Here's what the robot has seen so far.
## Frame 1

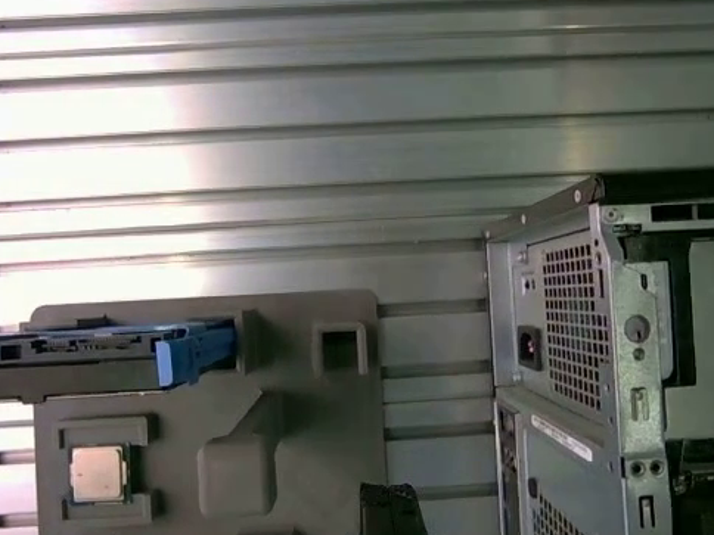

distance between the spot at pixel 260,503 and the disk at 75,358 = 89mm
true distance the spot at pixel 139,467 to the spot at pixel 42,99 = 244mm
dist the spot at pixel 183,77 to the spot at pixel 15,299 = 179mm
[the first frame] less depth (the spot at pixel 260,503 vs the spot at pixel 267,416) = the spot at pixel 260,503
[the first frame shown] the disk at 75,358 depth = 216mm
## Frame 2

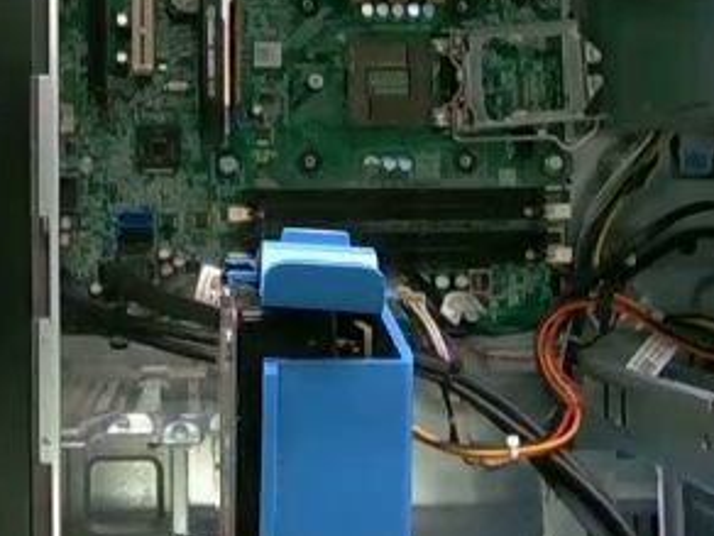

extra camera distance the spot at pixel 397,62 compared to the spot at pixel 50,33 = 169mm
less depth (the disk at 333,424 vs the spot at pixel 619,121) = the disk at 333,424
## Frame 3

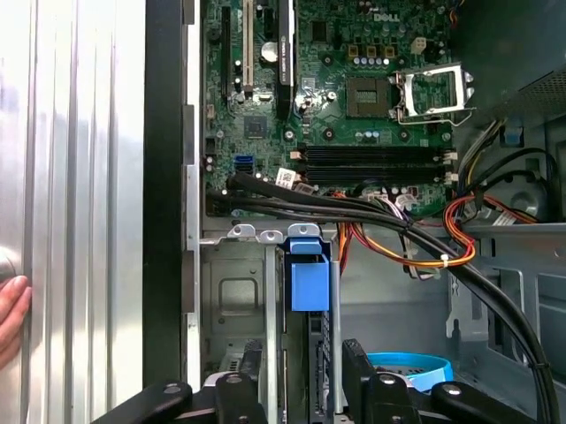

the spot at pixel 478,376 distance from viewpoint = 311mm
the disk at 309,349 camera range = 195mm
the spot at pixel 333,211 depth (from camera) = 266mm
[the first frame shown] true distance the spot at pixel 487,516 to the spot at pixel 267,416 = 166mm
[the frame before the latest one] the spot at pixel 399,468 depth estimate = 127mm
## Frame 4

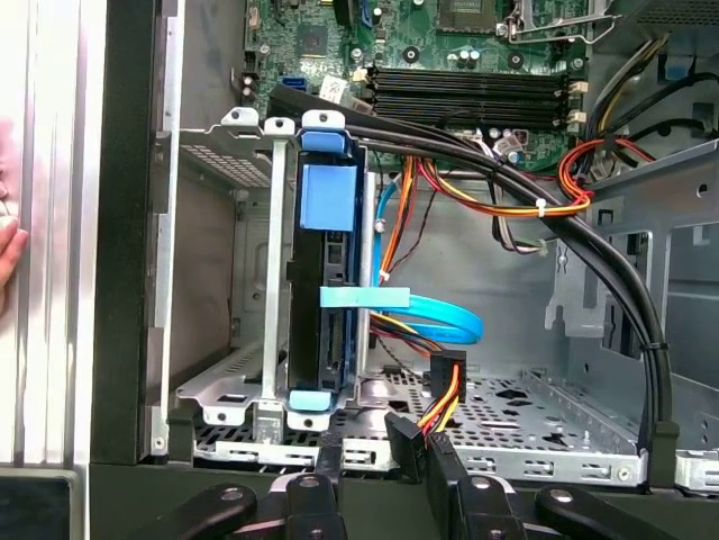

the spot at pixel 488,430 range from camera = 220mm
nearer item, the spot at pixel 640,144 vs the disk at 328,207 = the disk at 328,207
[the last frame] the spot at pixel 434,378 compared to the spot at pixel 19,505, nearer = the spot at pixel 434,378
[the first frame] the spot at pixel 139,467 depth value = 357mm
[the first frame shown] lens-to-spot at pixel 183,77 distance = 379mm
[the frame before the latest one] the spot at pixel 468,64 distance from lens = 331mm
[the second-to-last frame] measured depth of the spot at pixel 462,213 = 329mm
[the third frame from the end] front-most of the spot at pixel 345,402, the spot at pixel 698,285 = the spot at pixel 345,402
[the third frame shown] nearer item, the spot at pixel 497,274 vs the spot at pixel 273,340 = the spot at pixel 273,340
